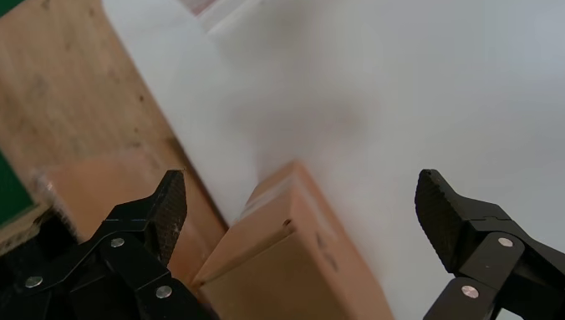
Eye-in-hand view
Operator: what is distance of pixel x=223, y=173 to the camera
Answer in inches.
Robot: 15.4 inches
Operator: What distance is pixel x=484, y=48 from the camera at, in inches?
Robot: 14.5 inches
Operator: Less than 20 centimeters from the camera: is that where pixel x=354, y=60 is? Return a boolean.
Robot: false
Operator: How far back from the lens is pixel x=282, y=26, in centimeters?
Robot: 36.2 centimeters
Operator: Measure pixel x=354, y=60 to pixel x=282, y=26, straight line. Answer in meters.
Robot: 0.080 meters
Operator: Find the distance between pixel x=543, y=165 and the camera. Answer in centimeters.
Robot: 39.4 centimeters
